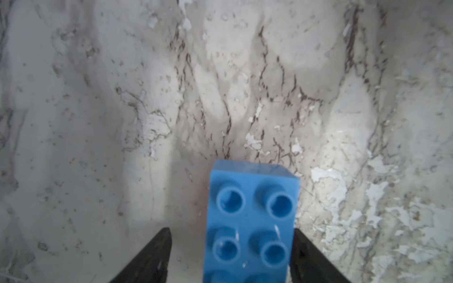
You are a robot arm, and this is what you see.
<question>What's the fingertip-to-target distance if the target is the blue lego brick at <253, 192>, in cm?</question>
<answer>4.2</answer>
